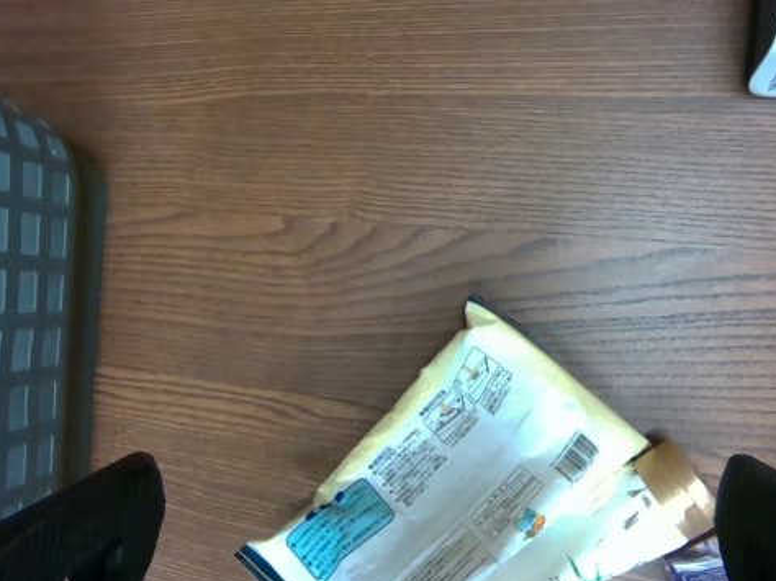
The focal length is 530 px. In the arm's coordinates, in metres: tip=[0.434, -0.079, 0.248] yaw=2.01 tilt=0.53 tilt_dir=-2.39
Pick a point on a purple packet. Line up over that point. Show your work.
Purple packet: pixel (696, 562)
Spot straight below the gripper: (495, 370)
Error right in the image ≈ 0.115 m
Error up in the image ≈ -0.109 m
Image right, in the arm's axes = (cos(yaw), sin(yaw)) = (cos(2.01), sin(2.01)) = (-0.425, 0.905)
Image up, in the arm's axes = (-sin(yaw), cos(yaw)) = (-0.905, -0.425)
Move = error right * image right + error up * image up = 0.115 * (-0.425, 0.905) + (-0.109) * (-0.905, -0.425) = (0.050, 0.150) m
New position = tip + move = (0.434, -0.079) + (0.050, 0.150) = (0.484, 0.071) m
Length of the move = sqrt(0.050^2 + 0.150^2) = 0.158 m
Lined up before the move (within 0.02 m)? 0.158 >= 0.02, so no
